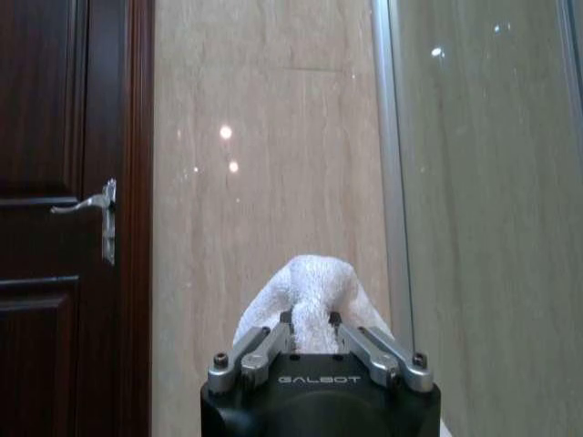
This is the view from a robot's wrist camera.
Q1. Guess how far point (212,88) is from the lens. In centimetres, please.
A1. Roughly 64cm

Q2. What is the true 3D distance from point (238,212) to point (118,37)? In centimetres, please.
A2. Roughly 45cm

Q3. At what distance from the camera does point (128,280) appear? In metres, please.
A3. Roughly 0.56m

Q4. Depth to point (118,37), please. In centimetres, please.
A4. Roughly 70cm

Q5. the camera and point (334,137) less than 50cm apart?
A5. No

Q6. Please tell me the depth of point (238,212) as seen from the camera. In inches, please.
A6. Roughly 24in

